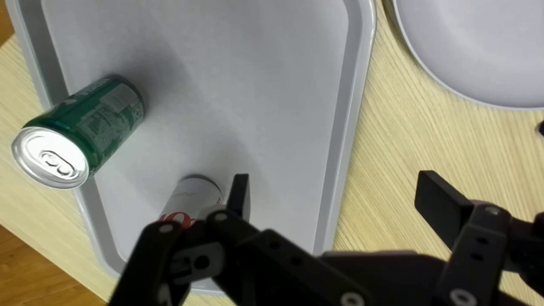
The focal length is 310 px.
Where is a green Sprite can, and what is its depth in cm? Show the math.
Location: (93, 115)
Edges: (25, 171), (142, 99)
Span in the image = sqrt((142 - 25)**2 + (171 - 99)**2) = 137 px
Real span ~ 11.0 cm
Depth = focal length * real span / span in the image = 310 * 11.0 / 137 = 24.9 cm
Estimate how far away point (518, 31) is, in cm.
25.1
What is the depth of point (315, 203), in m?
0.358
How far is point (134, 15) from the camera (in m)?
0.269
